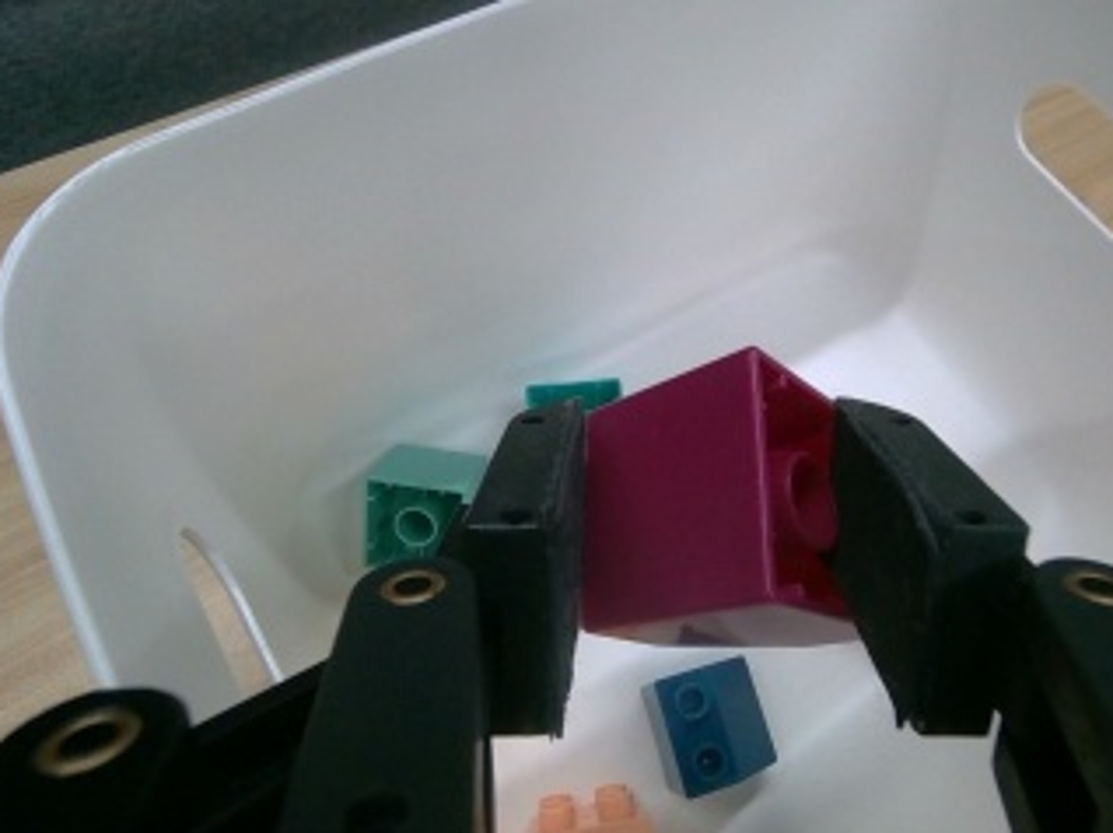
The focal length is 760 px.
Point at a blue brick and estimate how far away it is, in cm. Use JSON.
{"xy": [708, 722], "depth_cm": 21.3}
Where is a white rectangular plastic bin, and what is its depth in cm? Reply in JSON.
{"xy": [579, 190], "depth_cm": 21.3}
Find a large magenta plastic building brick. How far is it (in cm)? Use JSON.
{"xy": [708, 446], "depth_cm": 9.7}
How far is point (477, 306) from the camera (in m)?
0.227
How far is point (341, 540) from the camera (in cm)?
24.4
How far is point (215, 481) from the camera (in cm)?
18.4
